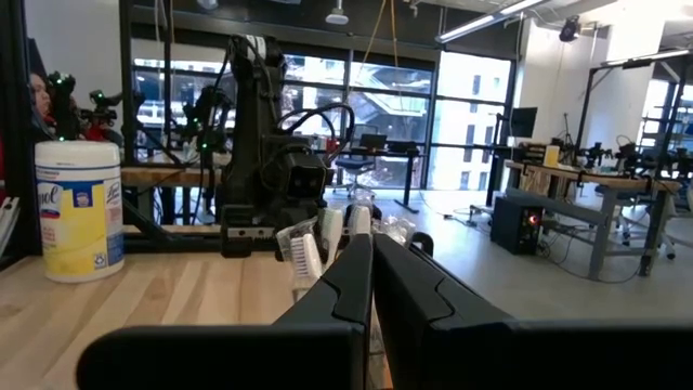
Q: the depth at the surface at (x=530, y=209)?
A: 10.3 feet.
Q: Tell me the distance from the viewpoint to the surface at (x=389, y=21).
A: 15.5 feet.
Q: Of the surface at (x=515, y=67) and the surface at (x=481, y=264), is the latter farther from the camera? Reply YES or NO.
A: NO.
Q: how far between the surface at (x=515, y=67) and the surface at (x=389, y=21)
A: 6.4 feet.
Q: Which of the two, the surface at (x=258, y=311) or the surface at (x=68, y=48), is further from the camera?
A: The surface at (x=68, y=48).
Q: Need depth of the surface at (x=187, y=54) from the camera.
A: 13.0 feet.
